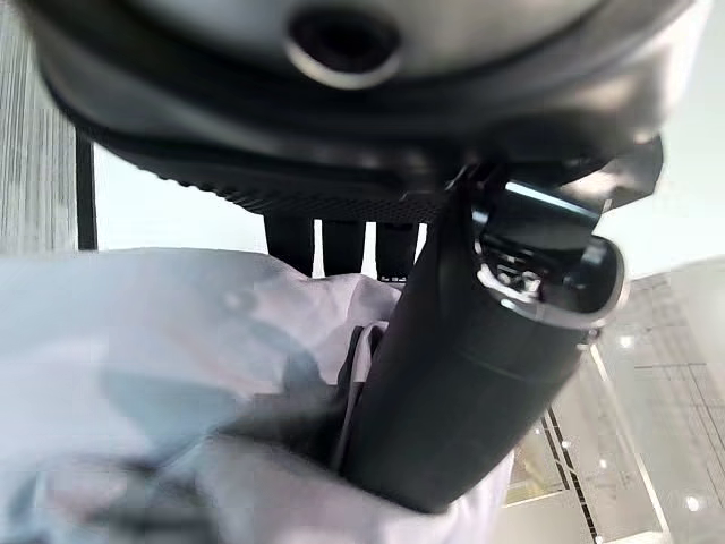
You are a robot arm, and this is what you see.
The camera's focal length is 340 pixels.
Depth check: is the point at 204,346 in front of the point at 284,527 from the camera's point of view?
No
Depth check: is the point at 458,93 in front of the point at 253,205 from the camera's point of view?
Yes
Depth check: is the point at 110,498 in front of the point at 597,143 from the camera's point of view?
No
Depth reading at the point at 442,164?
66 millimetres
